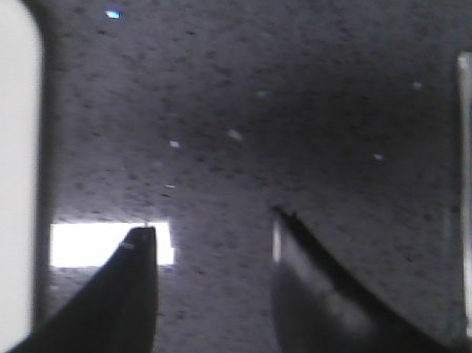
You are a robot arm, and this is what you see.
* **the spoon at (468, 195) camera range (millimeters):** 243
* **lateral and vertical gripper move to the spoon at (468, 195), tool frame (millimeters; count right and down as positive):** (118, 47)
